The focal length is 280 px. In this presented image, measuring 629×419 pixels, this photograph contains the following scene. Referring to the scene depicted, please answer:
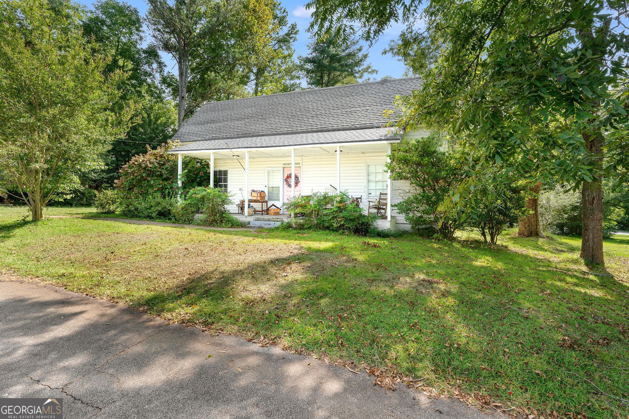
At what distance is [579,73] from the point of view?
8.65ft

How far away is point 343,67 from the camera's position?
25641 millimetres

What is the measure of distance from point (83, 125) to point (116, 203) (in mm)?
5665

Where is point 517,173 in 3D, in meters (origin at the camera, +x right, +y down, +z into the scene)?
(2.42, -0.43, 3.30)

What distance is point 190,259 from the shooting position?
615 cm

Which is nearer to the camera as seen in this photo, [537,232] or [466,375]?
[466,375]

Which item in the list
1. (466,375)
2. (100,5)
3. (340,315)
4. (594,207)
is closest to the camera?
(466,375)

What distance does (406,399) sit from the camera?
2320mm

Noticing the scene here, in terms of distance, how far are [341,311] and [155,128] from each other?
89.0 feet

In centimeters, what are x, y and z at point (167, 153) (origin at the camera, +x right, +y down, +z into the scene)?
(-744, -284, 1405)

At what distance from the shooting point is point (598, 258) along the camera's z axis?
682 cm

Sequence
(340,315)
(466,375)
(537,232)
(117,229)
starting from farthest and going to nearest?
(537,232), (117,229), (340,315), (466,375)

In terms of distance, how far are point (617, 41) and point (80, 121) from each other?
12318mm

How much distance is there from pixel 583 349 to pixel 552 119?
8.16ft

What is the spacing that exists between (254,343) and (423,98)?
453cm

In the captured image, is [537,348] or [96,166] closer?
[537,348]

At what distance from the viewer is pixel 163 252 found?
668cm

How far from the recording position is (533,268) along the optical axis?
6312mm

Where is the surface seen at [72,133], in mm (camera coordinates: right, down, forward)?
(-7860, -2468, 9039)

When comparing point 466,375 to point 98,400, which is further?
point 466,375

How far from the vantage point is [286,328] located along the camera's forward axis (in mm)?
3400

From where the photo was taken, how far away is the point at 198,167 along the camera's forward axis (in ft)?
46.9

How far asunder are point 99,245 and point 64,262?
1.40 metres
